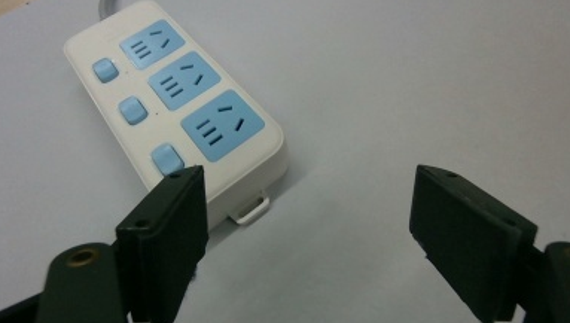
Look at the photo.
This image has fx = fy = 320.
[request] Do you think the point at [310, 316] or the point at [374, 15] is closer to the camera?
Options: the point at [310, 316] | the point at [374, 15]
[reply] the point at [310, 316]
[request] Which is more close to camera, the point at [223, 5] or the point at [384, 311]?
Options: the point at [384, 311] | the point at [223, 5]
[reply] the point at [384, 311]
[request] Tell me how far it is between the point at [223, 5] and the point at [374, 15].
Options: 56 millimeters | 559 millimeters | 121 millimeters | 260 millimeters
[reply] 121 millimeters
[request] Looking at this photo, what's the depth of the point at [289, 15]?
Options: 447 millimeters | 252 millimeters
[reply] 252 millimeters
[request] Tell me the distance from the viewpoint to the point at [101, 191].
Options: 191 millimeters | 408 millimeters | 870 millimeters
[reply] 191 millimeters
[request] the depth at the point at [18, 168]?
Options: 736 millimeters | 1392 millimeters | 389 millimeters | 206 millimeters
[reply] 206 millimeters
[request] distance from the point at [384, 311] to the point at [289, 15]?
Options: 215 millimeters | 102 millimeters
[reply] 215 millimeters
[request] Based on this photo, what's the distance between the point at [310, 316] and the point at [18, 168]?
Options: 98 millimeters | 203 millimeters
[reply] 203 millimeters
